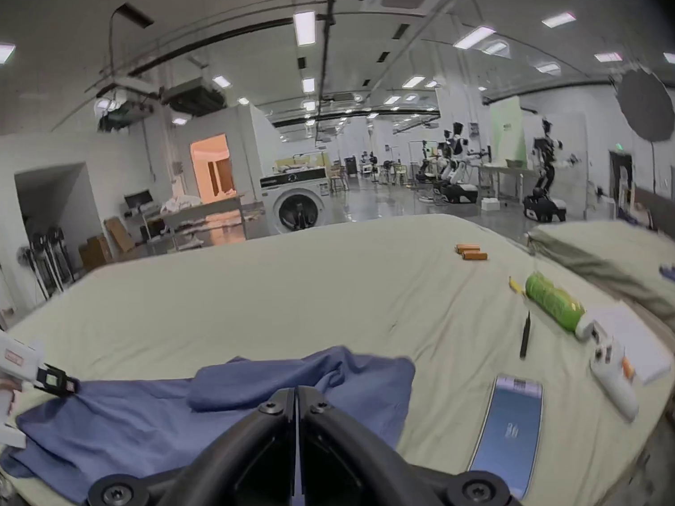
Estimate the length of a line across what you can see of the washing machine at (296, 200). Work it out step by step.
Physical span: about 58.6 cm
Endpoints: (264, 206), (329, 194)
Span in pixels = sqrt((329 - 264)^2 + (206 - 194)^2) = 66 px
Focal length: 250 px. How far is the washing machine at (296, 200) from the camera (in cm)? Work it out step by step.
Distance = focal length * physical span / span in pixels = 250 * 58.6 / 66 = 222.0 cm
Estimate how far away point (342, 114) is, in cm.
733.2
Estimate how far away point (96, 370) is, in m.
0.388
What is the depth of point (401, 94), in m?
6.858
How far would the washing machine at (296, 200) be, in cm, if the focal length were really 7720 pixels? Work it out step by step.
Distance = focal length * physical span / span in pixels = 7720 * 58.6 / 66 = 6854.4 cm
